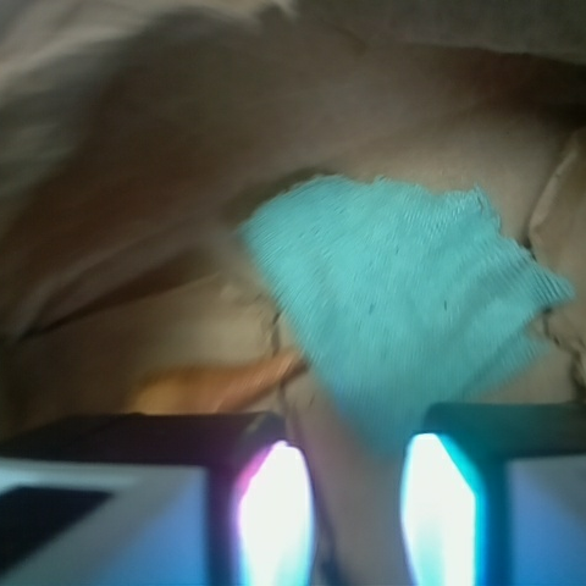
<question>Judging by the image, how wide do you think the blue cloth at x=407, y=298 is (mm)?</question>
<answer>86</answer>
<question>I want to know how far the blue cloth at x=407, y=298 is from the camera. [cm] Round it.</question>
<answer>14</answer>
